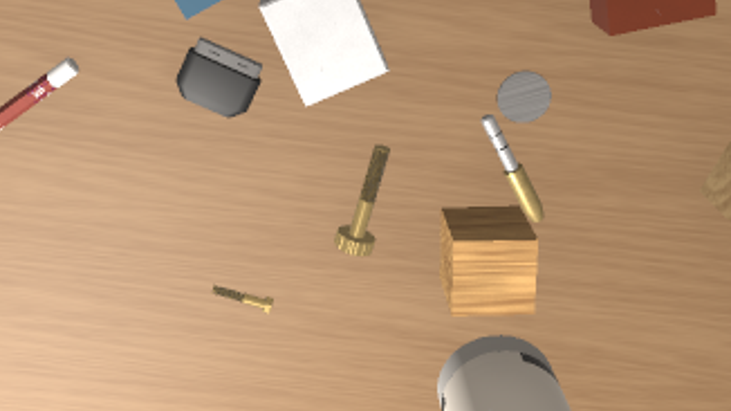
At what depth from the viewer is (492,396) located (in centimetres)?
47.2

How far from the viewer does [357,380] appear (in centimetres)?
52.2

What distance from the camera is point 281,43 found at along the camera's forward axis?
42.0cm

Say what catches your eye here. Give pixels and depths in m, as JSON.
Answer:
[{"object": "block", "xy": [324, 32], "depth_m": 0.420}, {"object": "bolt", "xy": [357, 232], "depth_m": 0.473}, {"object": "plug", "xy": [218, 79], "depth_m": 0.441}]

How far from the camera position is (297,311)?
50.4 centimetres

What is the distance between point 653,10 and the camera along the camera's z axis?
1.398 feet

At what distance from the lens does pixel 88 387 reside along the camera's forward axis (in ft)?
1.69
